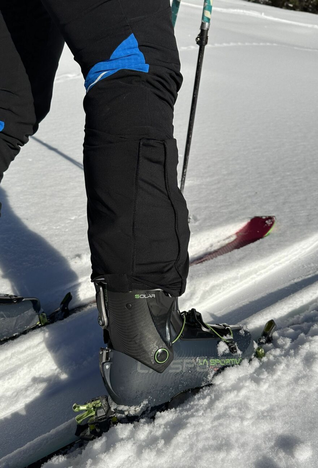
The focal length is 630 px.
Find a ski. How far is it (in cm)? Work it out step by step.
Position in the image: (241, 238)
Edges: (190, 265), (275, 218)
Apparent size = sqrt((275 - 190)^2 + (265 - 218)^2) = 97 px
True size ≈ 26.5 cm
Depth = focal length * true size / apparent size = 630 * 26.5 / 97 = 172.1 cm
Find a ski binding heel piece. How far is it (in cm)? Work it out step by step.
Position in the image: (94, 418)
Edges: (77, 436), (107, 402)
Apparent size = sqrt((107 - 77)^2 + (436 - 402)^2) = 45 px
True size ≈ 7.6 cm
Depth = focal length * true size / apparent size = 630 * 7.6 / 45 = 106.4 cm
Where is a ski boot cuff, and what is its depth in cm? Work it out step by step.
Position in the image: (138, 324)
Edges: (98, 281), (172, 360)
Apparent size = sqrt((172 - 98)^2 + (360 - 281)^2) = 108 px
True size ≈ 17.7 cm
Depth = focal length * true size / apparent size = 630 * 17.7 / 108 = 103.2 cm
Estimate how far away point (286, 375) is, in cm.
109.9
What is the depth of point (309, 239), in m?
1.644
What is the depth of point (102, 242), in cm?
93.7
